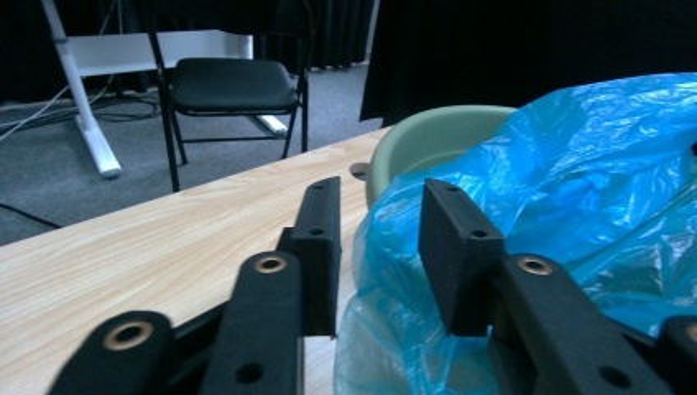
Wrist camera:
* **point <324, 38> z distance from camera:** 239 centimetres
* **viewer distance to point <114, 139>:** 155 centimetres
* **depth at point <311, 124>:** 190 centimetres
